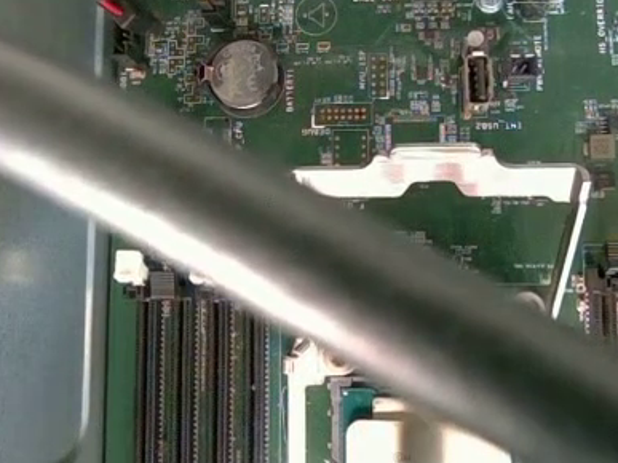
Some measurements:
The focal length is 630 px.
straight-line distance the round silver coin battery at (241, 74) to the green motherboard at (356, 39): 0.035 m
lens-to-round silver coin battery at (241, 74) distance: 0.178 m
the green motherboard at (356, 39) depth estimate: 0.180 m
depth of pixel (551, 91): 0.172 m
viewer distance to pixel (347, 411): 0.171 m
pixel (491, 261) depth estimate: 0.173 m
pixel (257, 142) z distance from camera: 0.183 m
